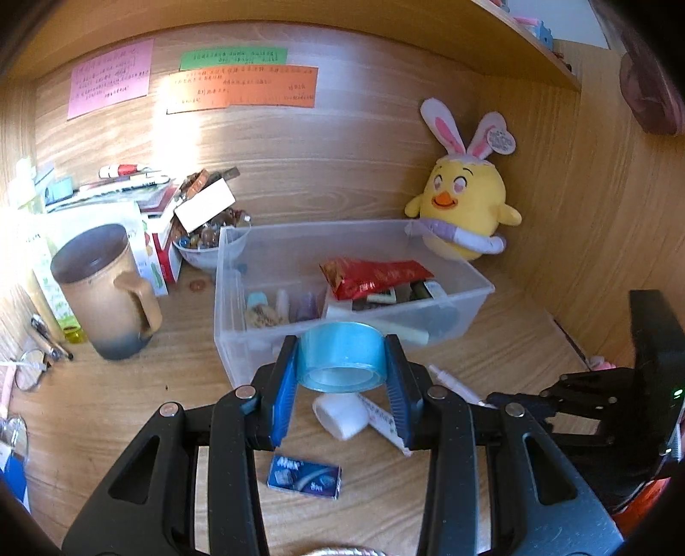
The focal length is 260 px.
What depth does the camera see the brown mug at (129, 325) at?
About 180 mm from the camera.
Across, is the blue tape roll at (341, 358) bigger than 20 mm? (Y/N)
Y
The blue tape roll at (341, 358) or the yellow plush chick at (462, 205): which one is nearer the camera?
the blue tape roll
